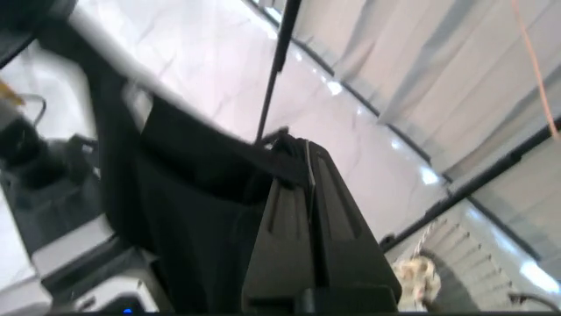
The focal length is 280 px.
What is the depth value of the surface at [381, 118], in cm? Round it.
167 cm
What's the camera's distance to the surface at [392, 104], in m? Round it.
1.60 m
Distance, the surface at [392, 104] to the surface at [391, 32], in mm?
386 mm
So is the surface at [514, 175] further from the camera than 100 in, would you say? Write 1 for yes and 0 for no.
0
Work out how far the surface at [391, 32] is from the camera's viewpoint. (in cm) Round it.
150 cm
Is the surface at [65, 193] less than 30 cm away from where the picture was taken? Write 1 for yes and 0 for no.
0
